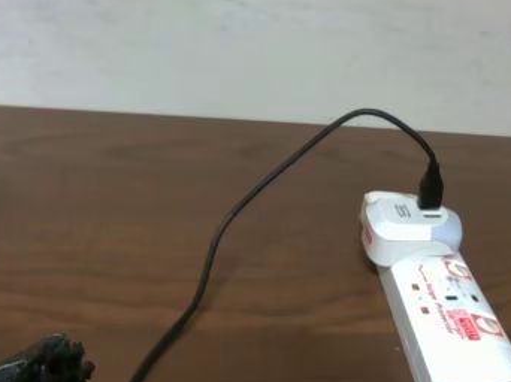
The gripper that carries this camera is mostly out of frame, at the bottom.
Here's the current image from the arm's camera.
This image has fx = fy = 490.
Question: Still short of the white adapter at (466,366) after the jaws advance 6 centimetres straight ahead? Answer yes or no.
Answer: Yes.

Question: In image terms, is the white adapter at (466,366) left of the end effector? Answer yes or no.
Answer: No.

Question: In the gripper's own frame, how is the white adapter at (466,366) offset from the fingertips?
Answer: Right by 8.9 centimetres, down by 13.0 centimetres, forward by 14.2 centimetres.

